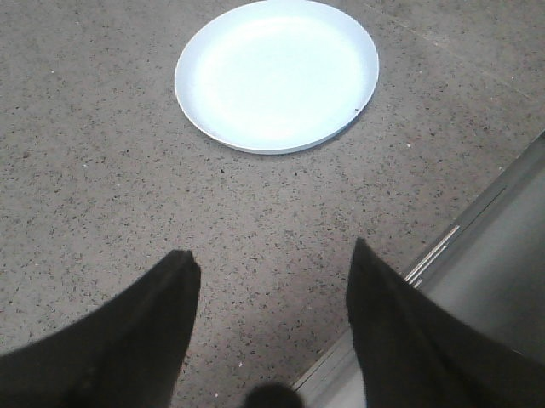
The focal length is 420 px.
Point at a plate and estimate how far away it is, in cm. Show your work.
Pixel: (277, 76)
Endpoints: (174, 77), (378, 77)
Apparent span = 378 - 174 = 204 px
Real span ≈ 18.2 cm
Depth = focal length × real span / apparent span = 420 × 18.2 / 204 = 37.5 cm
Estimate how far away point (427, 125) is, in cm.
34.9
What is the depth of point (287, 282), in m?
0.29
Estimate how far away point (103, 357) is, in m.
0.07
